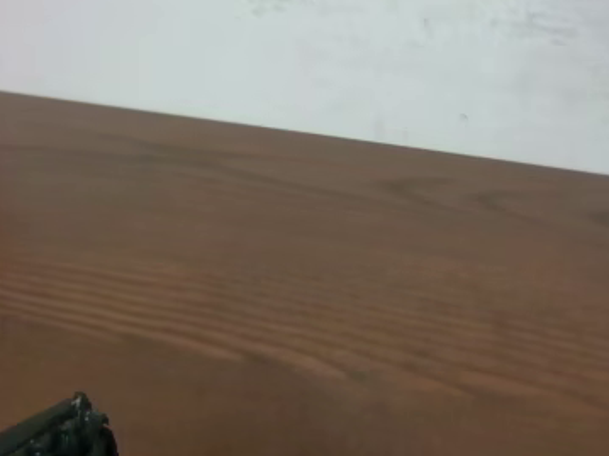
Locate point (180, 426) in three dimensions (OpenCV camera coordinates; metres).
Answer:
(-0.063, 0.103, 0.292)

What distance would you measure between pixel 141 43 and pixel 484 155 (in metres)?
0.40

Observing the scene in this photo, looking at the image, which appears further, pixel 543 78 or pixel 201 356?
pixel 543 78

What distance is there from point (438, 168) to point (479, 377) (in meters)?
0.29

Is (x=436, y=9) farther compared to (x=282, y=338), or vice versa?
(x=436, y=9)

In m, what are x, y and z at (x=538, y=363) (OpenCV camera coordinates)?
(0.148, 0.086, 0.331)

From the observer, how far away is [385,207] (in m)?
0.49

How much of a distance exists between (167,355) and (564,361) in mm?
246

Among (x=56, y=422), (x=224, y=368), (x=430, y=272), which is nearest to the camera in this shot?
(x=56, y=422)

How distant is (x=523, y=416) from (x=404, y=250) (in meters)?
0.17

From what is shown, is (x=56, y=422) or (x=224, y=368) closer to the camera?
(x=56, y=422)

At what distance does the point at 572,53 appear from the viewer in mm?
523

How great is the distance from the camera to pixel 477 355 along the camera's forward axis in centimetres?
33.7

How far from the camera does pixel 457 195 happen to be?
20.36 inches

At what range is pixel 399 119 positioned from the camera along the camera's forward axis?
0.60m

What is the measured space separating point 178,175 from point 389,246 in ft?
0.70

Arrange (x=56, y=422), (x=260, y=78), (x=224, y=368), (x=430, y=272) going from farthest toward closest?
(x=260, y=78), (x=430, y=272), (x=224, y=368), (x=56, y=422)

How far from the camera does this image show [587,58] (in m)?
0.52

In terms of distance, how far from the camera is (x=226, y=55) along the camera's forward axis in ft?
2.02

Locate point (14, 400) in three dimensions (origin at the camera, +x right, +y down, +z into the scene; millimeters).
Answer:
(-150, 91, 305)

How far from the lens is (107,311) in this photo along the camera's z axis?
368mm

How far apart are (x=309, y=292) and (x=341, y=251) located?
5.8 centimetres

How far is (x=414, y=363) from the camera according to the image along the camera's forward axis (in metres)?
0.33
